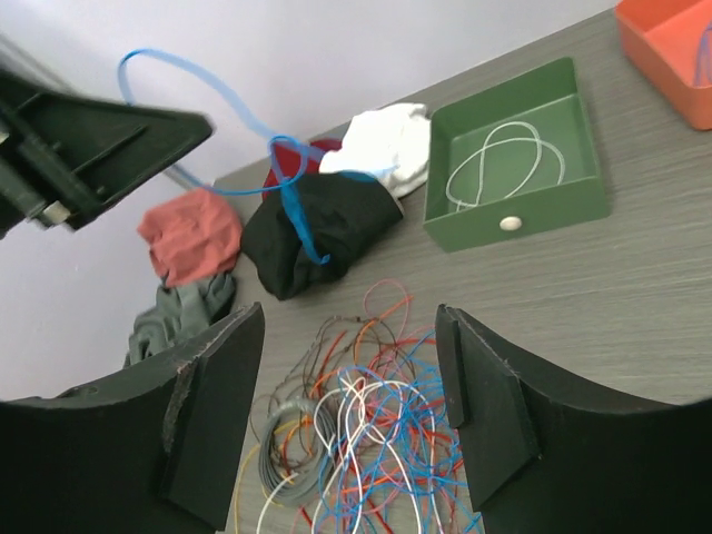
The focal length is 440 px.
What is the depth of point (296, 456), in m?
0.520
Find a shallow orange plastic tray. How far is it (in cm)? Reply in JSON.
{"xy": [661, 30], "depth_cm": 50.9}
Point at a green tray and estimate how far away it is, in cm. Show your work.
Pixel: (542, 97)
Endpoints: (430, 174), (591, 135)
Size in the image = sqrt((591 - 430)**2 + (174 - 135)**2) = 166 px
Physical size ~ 18.9 cm
Depth = focal length * physical size / size in the image = 440 * 18.9 / 166 = 50.1 cm
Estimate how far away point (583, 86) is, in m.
0.539
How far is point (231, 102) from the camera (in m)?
0.823
